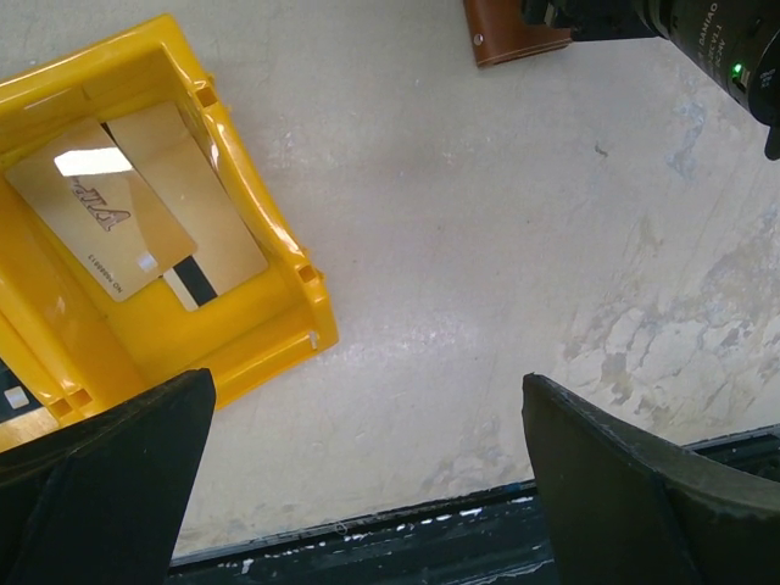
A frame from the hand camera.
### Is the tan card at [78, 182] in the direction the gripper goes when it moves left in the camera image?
Yes

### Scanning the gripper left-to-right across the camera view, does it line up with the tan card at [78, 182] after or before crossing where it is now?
Before

